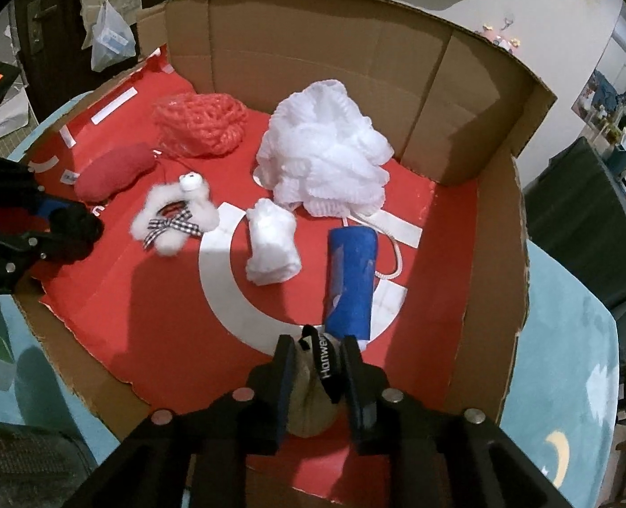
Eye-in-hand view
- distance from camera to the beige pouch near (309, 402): 10 cm
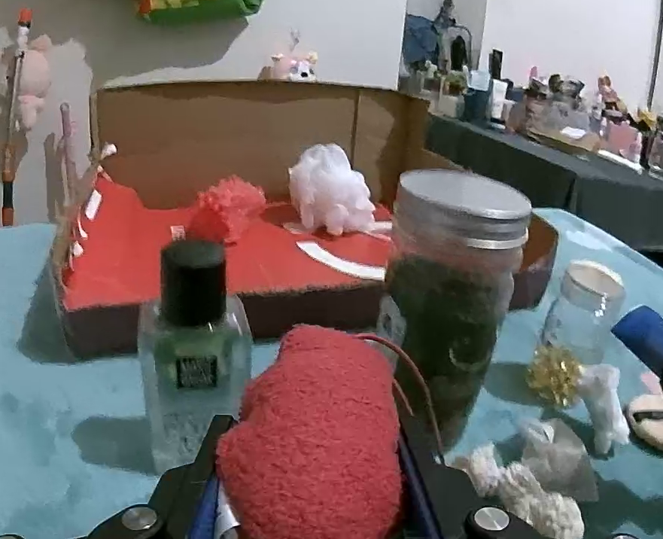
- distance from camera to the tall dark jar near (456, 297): 18 cm
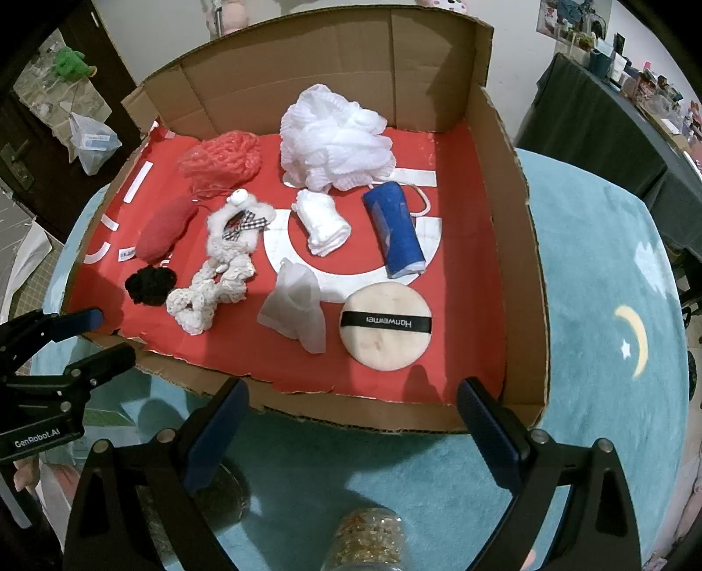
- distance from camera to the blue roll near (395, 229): 17 cm
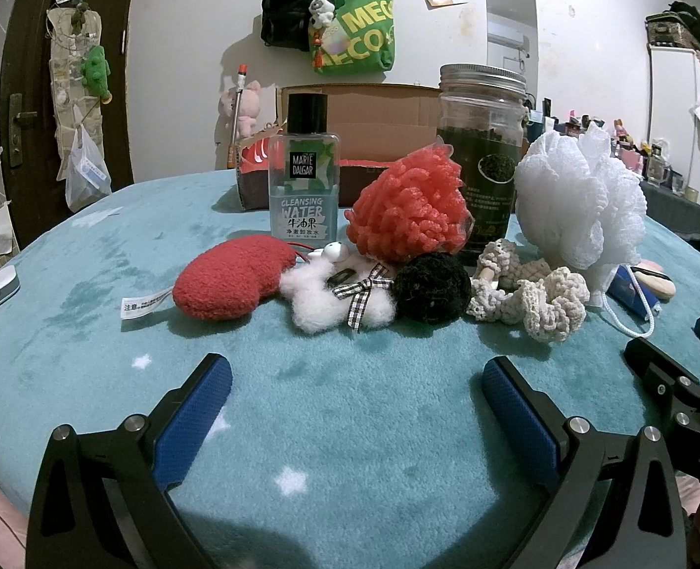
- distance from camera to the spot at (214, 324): 13 cm
